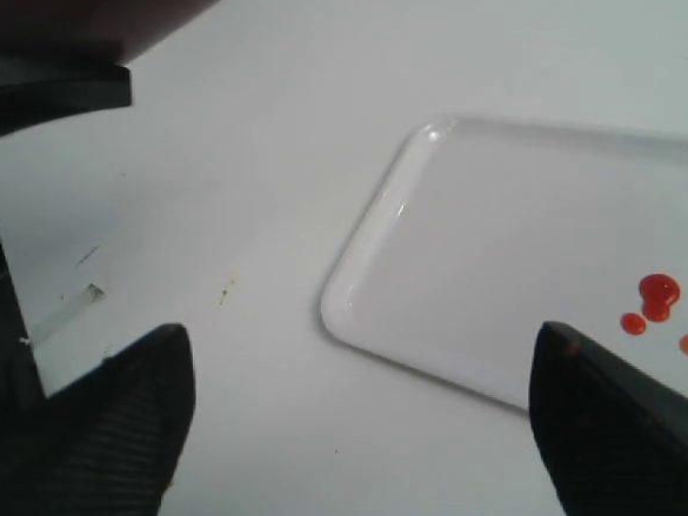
### please estimate depth for the tray at (505,245)
[A] 157.2 cm
[B] 75.2 cm
[C] 36.0 cm
[D] 328.7 cm
C

### Could you estimate how far the spot at (536,230) is from the camera?
[A] 35.8 cm
[B] 56.4 cm
[C] 22.7 cm
[D] 88.9 cm
A

### Along the viewing direction, how far away is the spot at (315,258)?
[A] 40.5 cm
[B] 80.1 cm
A

### From where this photo was taken, how far away is the spot at (358,250)?
[A] 85.0 cm
[B] 39.1 cm
B

### What's the depth of the spot at (109,256) in this frame?
[A] 47.8 cm
[B] 29.8 cm
A

### Between the spot at (153,266) and the spot at (522,423), which is at greater depth?
[A] the spot at (522,423)
[B] the spot at (153,266)
B

### From the spot at (522,423), how far is the spot at (315,258)?
[A] 34.9 cm
[B] 17.5 cm
[C] 8.8 cm
[D] 4.4 cm
B

